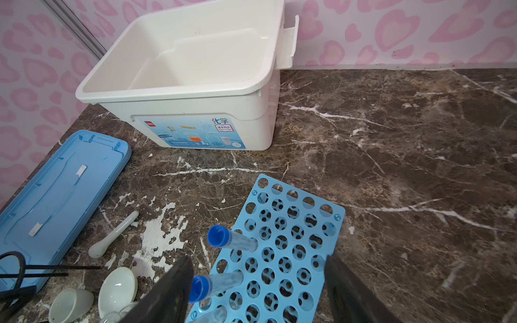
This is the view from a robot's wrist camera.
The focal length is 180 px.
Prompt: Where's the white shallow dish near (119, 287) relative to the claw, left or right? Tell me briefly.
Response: From what I can see, left.

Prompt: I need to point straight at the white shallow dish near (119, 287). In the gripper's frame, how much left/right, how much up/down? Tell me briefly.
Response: It's 0.219 m left and 0.212 m down.

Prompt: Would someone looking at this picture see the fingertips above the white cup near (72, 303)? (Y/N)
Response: Y.

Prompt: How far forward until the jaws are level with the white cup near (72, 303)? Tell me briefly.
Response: 0.100 m forward.

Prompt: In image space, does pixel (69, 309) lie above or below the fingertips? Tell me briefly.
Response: Pixel (69, 309) appears below the fingertips in the photo.

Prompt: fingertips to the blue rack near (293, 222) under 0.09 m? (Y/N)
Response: N

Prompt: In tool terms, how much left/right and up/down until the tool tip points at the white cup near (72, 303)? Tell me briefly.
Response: Approximately 0.287 m left and 0.225 m down.

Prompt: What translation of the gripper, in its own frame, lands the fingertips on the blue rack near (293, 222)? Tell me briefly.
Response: Go 0.050 m right, 0.085 m down and 0.116 m forward.

